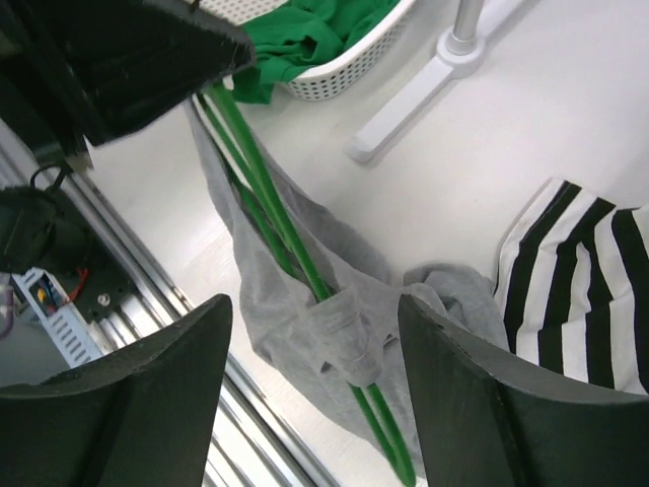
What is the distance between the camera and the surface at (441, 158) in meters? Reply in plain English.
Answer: About 0.462 meters.
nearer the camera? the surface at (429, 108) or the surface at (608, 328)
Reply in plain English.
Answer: The surface at (608, 328), by the look of it.
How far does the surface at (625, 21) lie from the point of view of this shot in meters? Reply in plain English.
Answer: Depth: 0.470 meters.
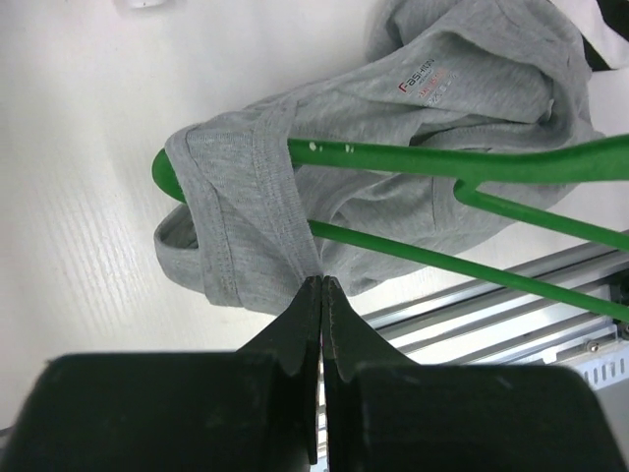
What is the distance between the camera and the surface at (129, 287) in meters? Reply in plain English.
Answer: About 0.285 meters.
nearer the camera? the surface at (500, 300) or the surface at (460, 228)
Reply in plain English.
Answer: The surface at (460, 228), by the look of it.
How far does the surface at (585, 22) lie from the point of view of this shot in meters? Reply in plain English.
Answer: Depth: 0.281 meters.
